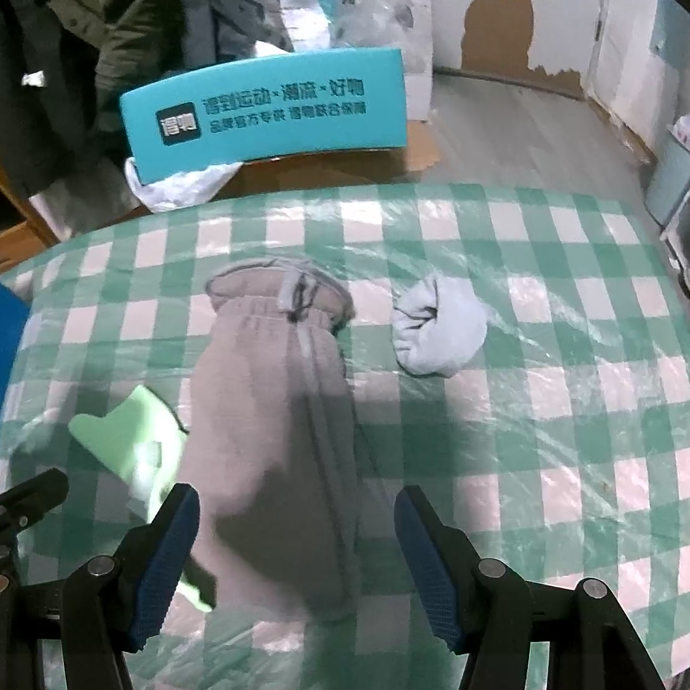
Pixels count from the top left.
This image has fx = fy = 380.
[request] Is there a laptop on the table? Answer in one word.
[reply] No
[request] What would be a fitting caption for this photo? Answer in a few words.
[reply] Robot gripper above clothes on a table
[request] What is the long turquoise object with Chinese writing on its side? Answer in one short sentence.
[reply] It is a cardboard box.
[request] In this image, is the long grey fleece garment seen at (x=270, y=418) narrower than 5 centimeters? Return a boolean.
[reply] False
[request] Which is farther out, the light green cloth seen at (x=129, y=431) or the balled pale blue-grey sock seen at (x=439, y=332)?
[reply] The light green cloth.
